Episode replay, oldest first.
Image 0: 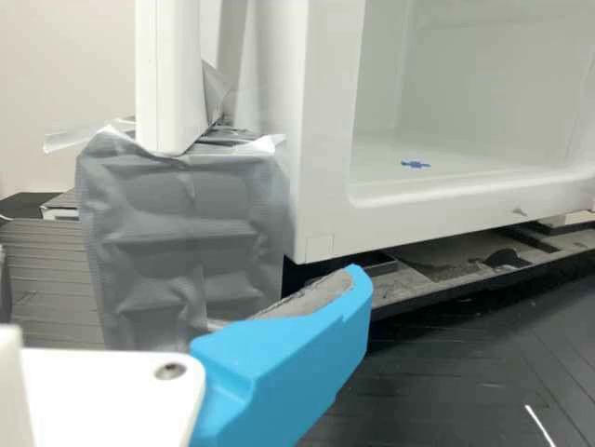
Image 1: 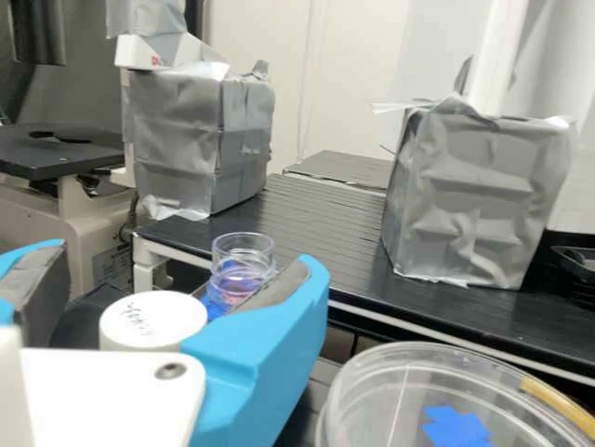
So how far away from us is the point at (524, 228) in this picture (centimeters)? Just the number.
27.1
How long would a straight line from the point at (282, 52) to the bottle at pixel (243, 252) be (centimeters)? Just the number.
93.1
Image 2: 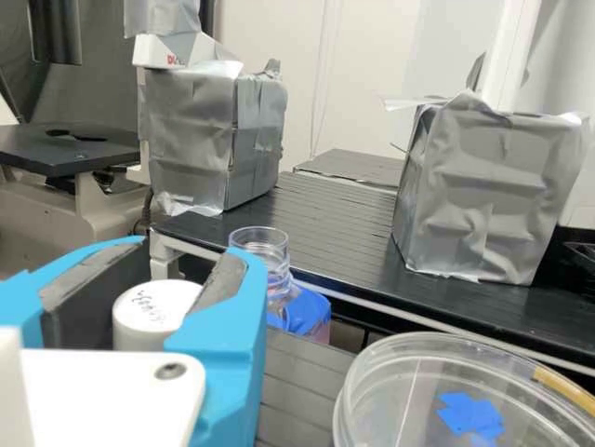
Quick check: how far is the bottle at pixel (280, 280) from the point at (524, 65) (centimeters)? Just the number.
19.6
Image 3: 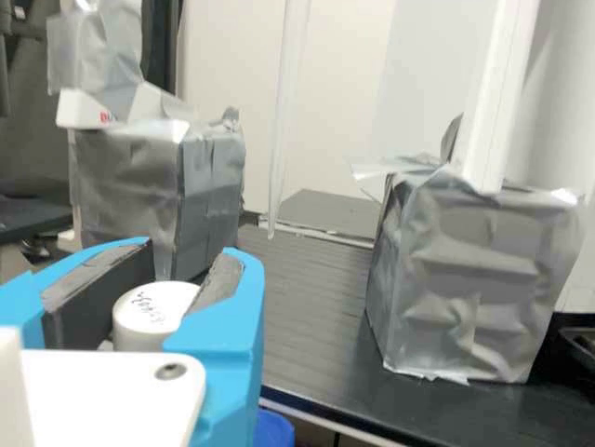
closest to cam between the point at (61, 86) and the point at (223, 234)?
point at (61, 86)
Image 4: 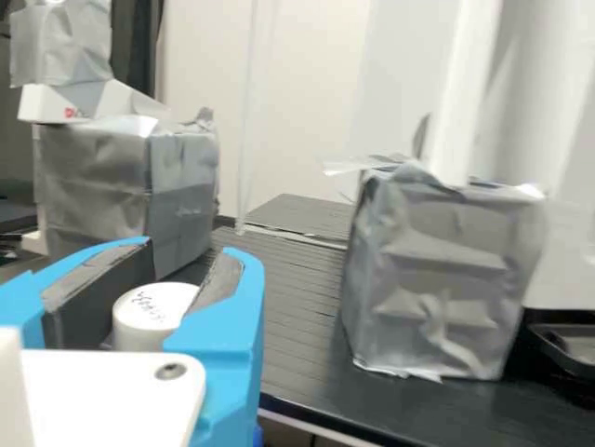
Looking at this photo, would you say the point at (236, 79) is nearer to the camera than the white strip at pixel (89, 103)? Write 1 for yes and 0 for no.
0
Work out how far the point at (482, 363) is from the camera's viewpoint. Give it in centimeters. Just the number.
24.2
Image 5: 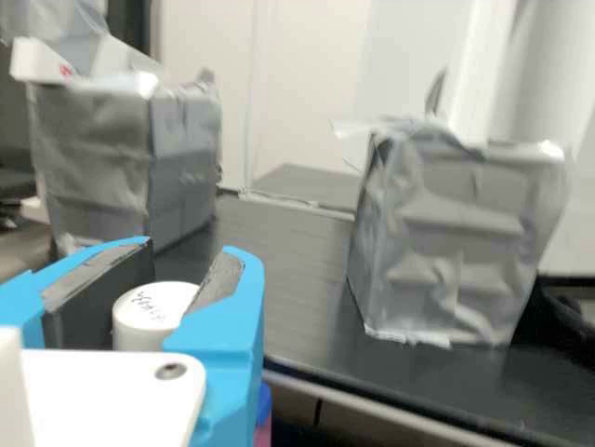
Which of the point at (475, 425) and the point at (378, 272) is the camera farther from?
point at (378, 272)
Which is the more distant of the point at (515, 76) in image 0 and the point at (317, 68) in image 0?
point at (515, 76) in image 0
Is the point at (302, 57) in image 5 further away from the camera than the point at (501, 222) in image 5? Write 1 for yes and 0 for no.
1
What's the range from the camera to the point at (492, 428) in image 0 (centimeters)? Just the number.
18.5
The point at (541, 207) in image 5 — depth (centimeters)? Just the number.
21.6
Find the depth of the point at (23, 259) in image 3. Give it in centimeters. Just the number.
35.7
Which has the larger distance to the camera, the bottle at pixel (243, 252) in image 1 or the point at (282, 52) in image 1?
point at (282, 52) in image 1
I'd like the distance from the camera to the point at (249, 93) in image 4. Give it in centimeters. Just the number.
24.1
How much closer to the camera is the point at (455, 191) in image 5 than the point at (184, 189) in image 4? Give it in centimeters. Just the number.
10.8
